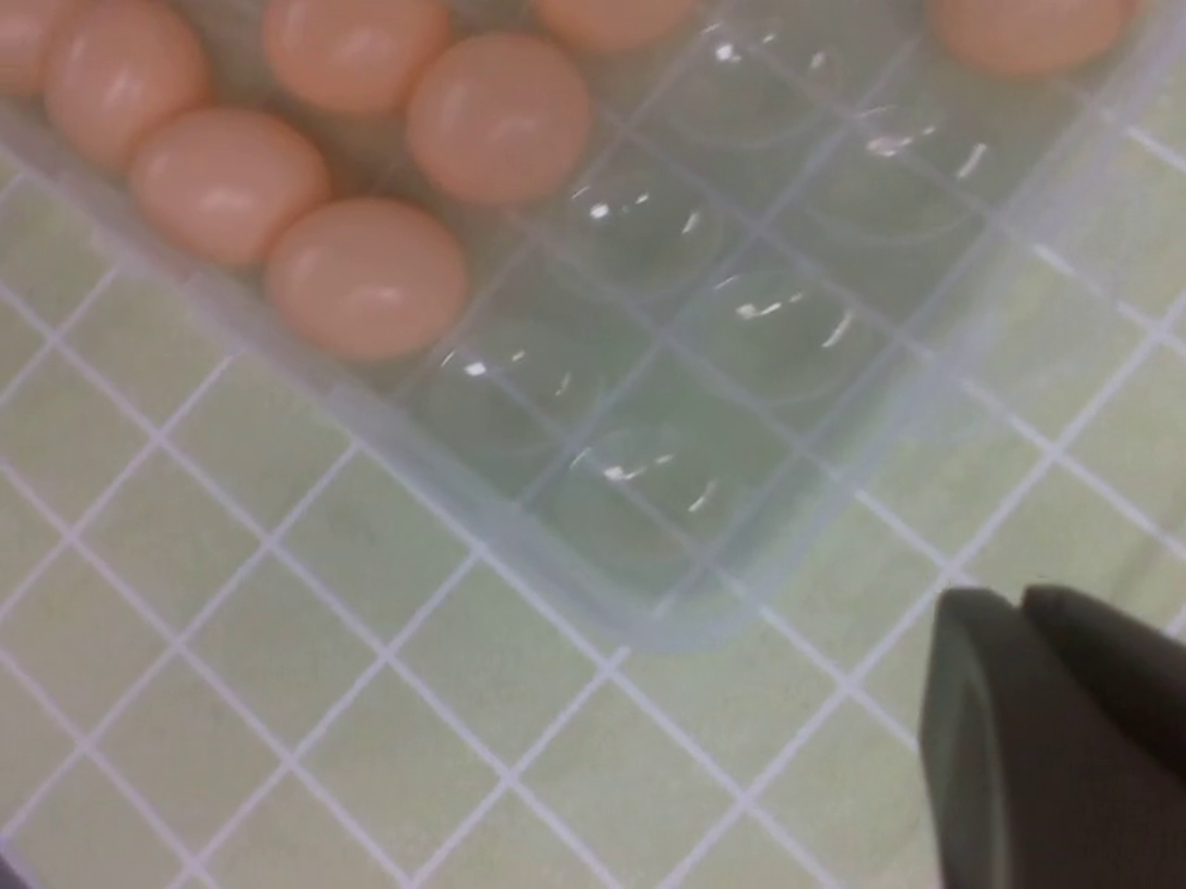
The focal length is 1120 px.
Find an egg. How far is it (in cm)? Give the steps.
Pixel: (225, 176)
Edges: (166, 235), (288, 124)
Span in the image = sqrt((288 - 166)^2 + (235 - 124)^2) = 165 px
Physical span: about 4.5 cm
Depth = focal length * physical span / span in the image = 1120 * 4.5 / 165 = 30.5 cm
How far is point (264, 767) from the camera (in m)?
0.316
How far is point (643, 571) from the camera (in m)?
0.302
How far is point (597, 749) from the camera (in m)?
0.298
